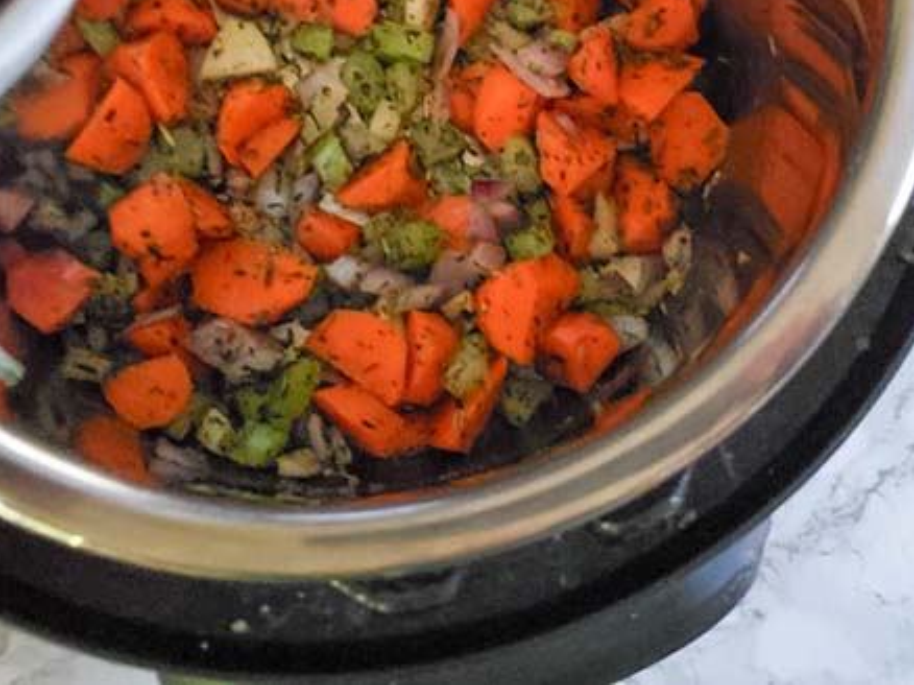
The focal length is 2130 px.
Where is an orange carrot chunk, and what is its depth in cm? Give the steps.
Location: (251, 280)
Endpoints: (193, 278), (314, 285)
Span in pixels = √((314 - 193)² + (285 - 278)²) = 121 px
Real span ≈ 2.9 cm
Depth = focal length × real span / span in pixels = 2130 × 2.9 / 121 = 51.0 cm
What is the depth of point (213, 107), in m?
0.536
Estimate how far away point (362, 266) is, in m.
0.527
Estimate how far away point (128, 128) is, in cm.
51.9
